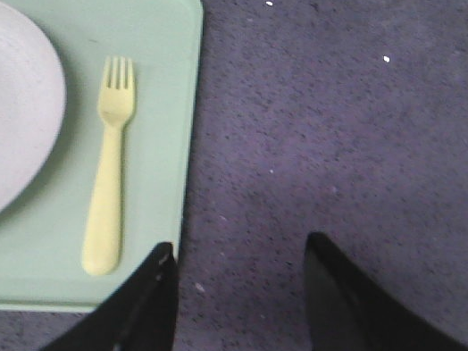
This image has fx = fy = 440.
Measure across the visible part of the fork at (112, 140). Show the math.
Actual size ~ 16.1 cm
Endpoints: (98, 274), (122, 57)
Size in the image = sqrt((122 - 98)**2 + (274 - 57)**2) = 218 px
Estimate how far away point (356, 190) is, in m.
0.327
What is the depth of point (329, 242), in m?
0.111
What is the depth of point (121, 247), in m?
0.287
